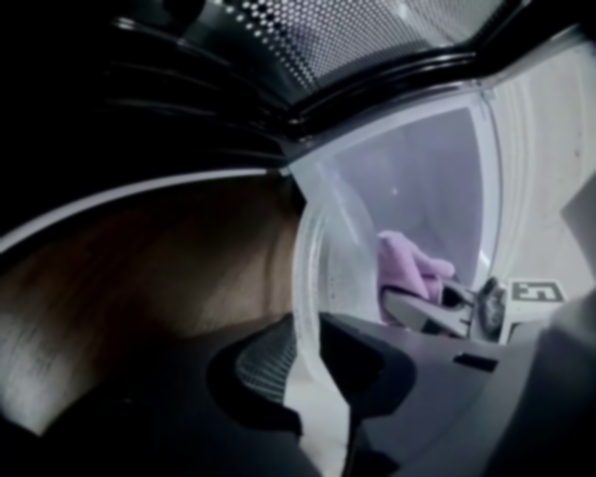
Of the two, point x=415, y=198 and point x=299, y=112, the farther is point x=415, y=198.
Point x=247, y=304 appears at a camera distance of 10.0 centimeters.
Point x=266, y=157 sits 10.4 centimeters from the camera.
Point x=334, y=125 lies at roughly 9.4 centimeters from the camera.
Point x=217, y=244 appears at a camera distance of 9.2 centimeters.
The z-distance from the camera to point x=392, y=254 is 13.2 centimeters.
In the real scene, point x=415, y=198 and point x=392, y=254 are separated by 32.8 centimeters, point to point.
